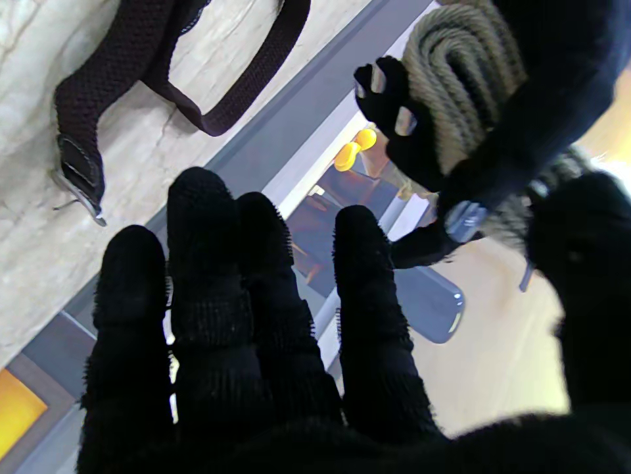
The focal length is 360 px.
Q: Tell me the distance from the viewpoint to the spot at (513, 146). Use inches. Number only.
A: 5.0
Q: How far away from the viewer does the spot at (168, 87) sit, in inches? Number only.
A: 9.7
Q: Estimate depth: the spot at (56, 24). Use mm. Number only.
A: 169
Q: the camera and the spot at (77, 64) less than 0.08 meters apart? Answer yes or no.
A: no
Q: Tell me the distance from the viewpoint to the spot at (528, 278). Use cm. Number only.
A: 51.8
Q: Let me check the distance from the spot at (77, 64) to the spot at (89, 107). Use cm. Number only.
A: 3.0
